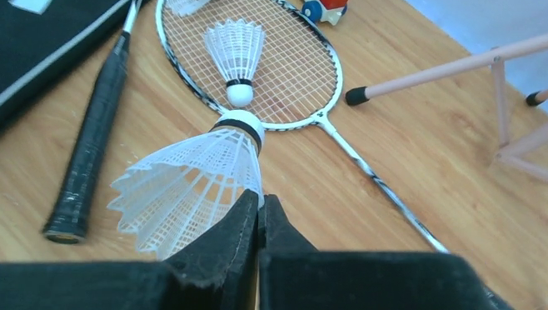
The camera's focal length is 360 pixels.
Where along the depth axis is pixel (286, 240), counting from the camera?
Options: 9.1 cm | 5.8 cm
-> 9.1 cm
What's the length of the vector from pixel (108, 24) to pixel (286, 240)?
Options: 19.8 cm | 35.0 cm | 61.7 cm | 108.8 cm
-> 35.0 cm
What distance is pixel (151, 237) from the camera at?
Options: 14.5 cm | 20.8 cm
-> 14.5 cm
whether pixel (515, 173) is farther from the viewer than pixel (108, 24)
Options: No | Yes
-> Yes
